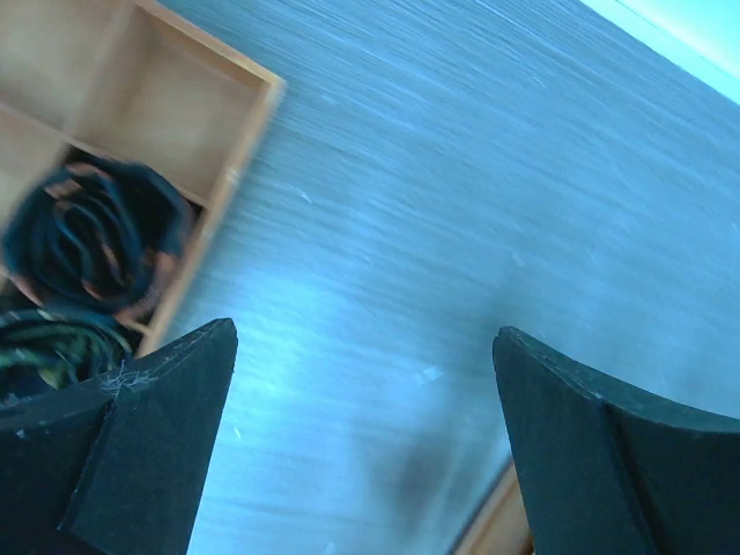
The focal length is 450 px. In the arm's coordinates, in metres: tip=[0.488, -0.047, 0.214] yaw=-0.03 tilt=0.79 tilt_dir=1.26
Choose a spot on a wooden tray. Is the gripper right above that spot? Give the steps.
Wooden tray: at (119, 80)
Going straight down, the gripper lands at: (296, 268)
Error right in the picture ~ -0.110 m
Error up in the picture ~ 0.121 m
Picture right, in the arm's axes = (cos(yaw), sin(yaw)) = (cos(-0.03), sin(-0.03)) = (1.000, -0.030)
Picture up, in the arm's axes = (-sin(yaw), cos(yaw)) = (0.030, 1.000)
Move = error right * picture right + error up * picture up = -0.110 * (1.000, -0.030) + 0.121 * (0.030, 1.000) = (-0.106, 0.124) m
Target = tip + move = (0.488, -0.047) + (-0.106, 0.124) = (0.382, 0.077) m
Length of the move = sqrt((-0.106)**2 + 0.124**2) = 0.163 m
Lined up (within 0.02 m)? 0.163 >= 0.02, so no
